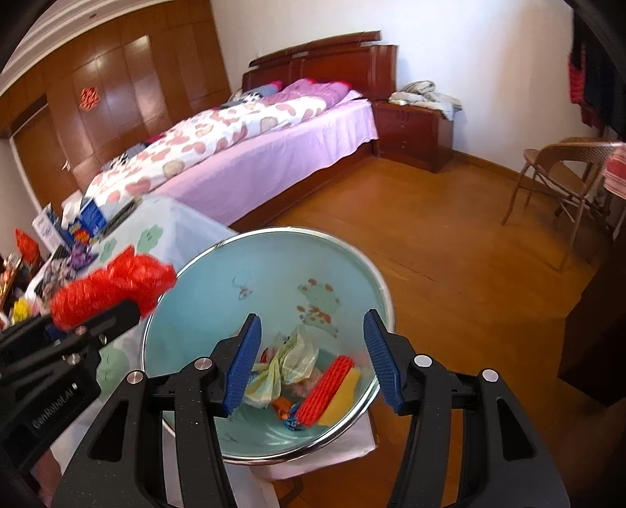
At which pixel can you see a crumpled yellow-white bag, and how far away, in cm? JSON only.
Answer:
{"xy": [290, 360], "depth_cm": 30.2}

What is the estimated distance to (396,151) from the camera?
1.60 metres

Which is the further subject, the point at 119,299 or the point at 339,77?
the point at 339,77

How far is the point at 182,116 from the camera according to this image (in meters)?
2.67

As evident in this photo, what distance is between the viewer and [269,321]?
1.096 feet

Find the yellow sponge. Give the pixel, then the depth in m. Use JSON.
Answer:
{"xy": [344, 391], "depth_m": 0.267}

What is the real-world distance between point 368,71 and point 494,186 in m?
1.25

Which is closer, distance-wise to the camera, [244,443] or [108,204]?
[244,443]

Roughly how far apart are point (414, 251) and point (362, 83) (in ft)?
4.56

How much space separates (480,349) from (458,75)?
178.3 centimetres

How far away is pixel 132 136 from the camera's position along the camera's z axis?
7.488 ft

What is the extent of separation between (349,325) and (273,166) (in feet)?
3.54

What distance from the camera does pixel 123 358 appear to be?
0.15 metres

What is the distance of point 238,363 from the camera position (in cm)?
8.0

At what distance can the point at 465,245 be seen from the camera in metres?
0.98

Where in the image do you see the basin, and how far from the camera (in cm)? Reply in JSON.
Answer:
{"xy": [266, 274], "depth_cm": 29.0}

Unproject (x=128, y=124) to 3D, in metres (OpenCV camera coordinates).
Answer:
(-2.399, -1.741, 2.157)

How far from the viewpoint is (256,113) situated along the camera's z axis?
1.11 meters

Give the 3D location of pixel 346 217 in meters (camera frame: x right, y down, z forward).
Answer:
(0.196, -0.208, 1.258)

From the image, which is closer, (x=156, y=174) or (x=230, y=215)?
(x=156, y=174)
